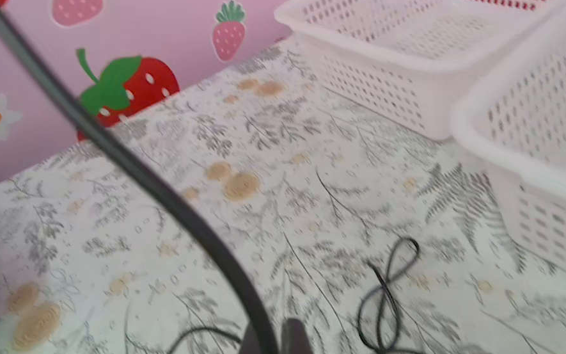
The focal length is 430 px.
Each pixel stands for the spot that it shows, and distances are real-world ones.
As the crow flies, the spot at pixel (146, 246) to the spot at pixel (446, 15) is 513 mm.
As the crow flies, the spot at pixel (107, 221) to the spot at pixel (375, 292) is 273 mm.
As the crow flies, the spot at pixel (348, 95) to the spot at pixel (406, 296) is 245 mm.
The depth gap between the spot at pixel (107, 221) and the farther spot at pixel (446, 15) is 174 mm.
